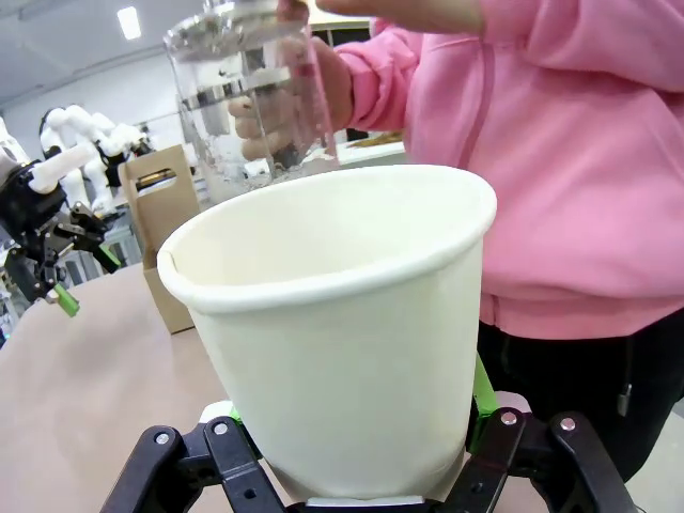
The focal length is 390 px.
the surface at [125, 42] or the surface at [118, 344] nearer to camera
surface at [118, 344]
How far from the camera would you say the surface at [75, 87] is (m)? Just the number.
4.53
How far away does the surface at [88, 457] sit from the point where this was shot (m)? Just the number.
0.28
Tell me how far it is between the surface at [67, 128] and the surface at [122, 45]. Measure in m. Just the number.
3.60
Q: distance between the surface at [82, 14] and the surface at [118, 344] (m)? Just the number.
3.76
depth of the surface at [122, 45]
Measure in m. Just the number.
4.07
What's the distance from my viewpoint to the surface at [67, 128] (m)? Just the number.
1.65
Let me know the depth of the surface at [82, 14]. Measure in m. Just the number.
2.46
